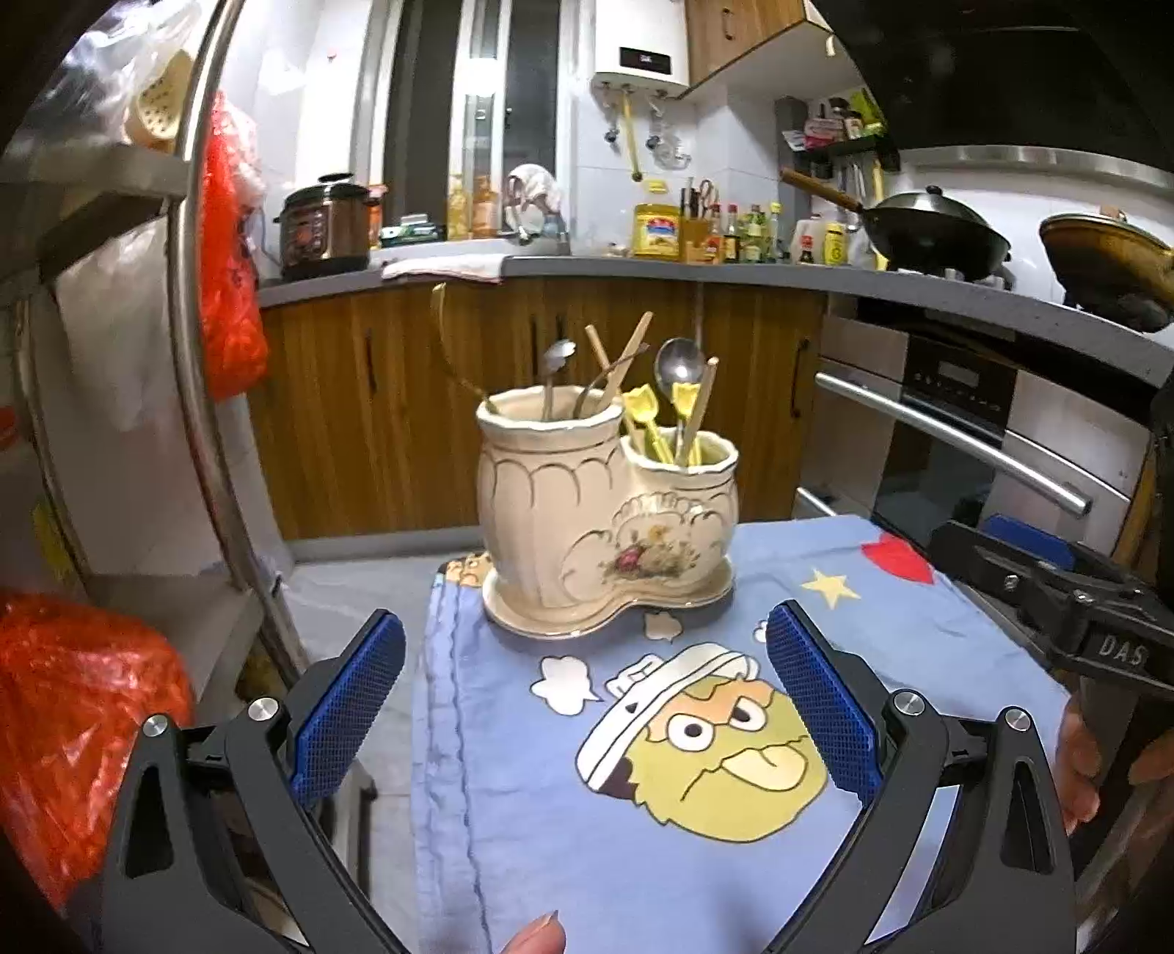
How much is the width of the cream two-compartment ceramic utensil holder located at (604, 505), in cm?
16.3

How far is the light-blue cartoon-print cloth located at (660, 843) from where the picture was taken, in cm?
16.1

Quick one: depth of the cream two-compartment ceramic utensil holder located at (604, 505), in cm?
24.8

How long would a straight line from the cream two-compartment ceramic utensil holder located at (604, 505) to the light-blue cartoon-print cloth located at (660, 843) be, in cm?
18.1

